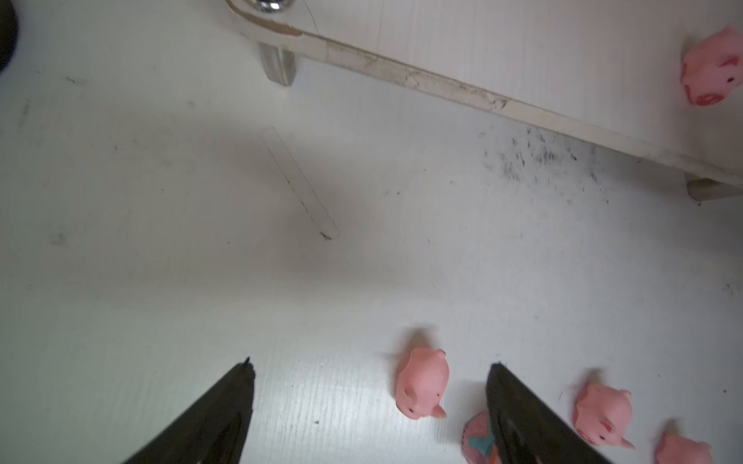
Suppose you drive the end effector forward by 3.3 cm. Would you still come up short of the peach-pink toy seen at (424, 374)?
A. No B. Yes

B

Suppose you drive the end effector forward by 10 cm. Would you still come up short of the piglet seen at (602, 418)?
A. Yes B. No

B

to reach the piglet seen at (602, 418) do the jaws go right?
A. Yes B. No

A

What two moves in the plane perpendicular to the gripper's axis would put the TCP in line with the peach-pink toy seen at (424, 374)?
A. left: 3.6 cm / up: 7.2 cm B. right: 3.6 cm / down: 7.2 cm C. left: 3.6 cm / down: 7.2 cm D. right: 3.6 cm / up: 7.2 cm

B

